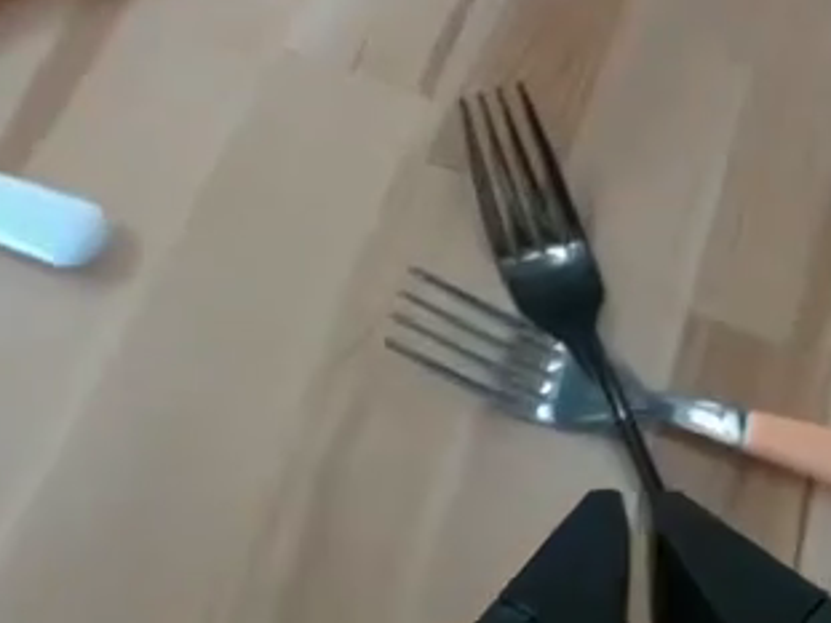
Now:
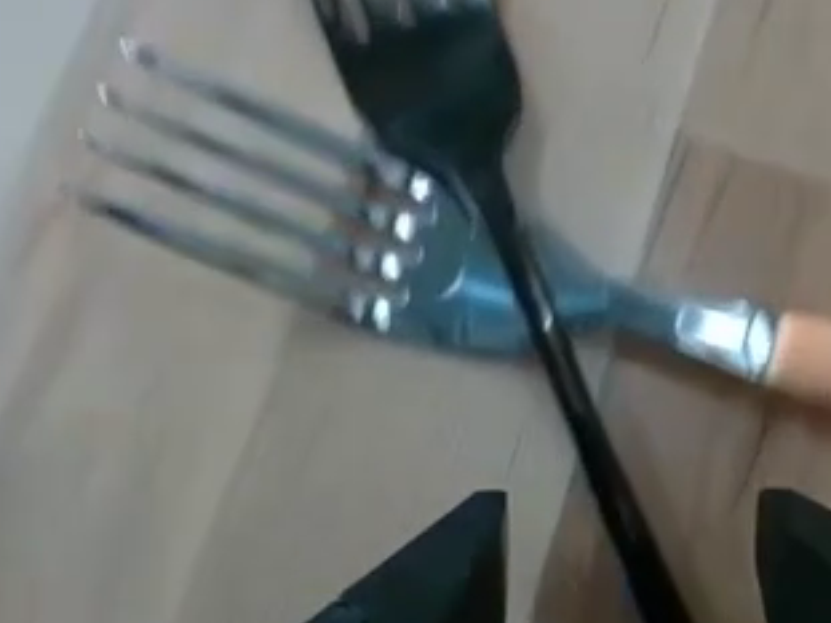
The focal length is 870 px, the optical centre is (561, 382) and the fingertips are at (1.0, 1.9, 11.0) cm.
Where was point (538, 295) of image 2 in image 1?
[617, 401]
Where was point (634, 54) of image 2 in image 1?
[663, 268]
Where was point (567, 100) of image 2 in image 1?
[628, 293]
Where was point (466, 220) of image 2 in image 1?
[578, 359]
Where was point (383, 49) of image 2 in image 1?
[527, 264]
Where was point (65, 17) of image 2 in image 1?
[353, 237]
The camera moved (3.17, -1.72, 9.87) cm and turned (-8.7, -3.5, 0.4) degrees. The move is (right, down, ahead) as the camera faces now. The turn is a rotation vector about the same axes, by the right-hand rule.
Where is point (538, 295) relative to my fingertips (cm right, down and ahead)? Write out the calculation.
Match in image 1: (617, 401)
Lens distortion: small
Without the rotation = (617, 401) rotated by (8.7, 3.5, -0.4) degrees = (671, 267)
Parallax in x = 671 − 538 = 133 px
Pixels from centre = 671 − 561 = 110 px
Depth = (focal length × move right − pixels from centre × move ahead) ÷ parallax = (870 × 3.17 − 110 × 9.87) ÷ 133 = (2757.9 − 1085.7) ÷ 133 = 1672.2 ÷ 133 = 12.6 cm
Right of the camera = (x − centre x) × depth ÷ focal length = (538 − 561) × 12.6 ÷ 870 = -0.3 cm
Down from the camera = (y − centre y) × depth ÷ focal length = (295 − 382) × 12.6 ÷ 870 = -1.3 cm
Offset = (right, down, depth) − fingertips = (-0.3, -1.3, 12.6) − (1.0, 1.9, 11.0) = (-1.3, -3.2, 1.6) cm
Would closing now pinch that exact spot? no
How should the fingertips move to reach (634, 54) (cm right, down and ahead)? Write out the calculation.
Match in image 1: (663, 268)
Lens distortion: small
Without the rotation = (663, 268) rotated by (8.7, 3.5, -0.4) degrees = (720, 127)
Parallax in x = 720 − 634 = 86 px
Pixels from centre = 720 − 561 = 159 px
Depth = (focal length × move right − pixels from centre × move ahead) ÷ parallax = (870 × 3.17 − 159 × 9.87) ÷ 86 = (2757.9 − 1569.33) ÷ 86 = 1188.57 ÷ 86 = 13.8 cm
Right of the camera = (x − centre x) × depth ÷ focal length = (634 − 561) × 13.8 ÷ 870 = 1.2 cm
Down from the camera = (y − centre y) × depth ÷ focal length = (54 − 382) × 13.8 ÷ 870 = -5.2 cm
Offset = (right, down, depth) − fingertips = (1.2, -5.2, 13.8) − (1.0, 1.9, 11.0) = (0.2, -7.1, 2.8) cm
Would closing now pinch that exact spot? no
